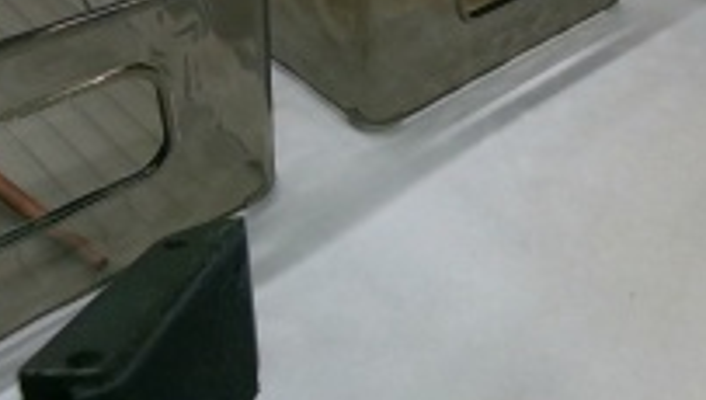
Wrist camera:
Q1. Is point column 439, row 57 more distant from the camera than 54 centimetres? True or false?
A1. false

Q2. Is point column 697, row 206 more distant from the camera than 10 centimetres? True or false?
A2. true

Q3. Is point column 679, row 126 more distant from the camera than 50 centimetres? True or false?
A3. false

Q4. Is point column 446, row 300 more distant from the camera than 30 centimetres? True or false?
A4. false

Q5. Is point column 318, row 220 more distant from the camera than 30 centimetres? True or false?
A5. false

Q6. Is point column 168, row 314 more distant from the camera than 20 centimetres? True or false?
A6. false

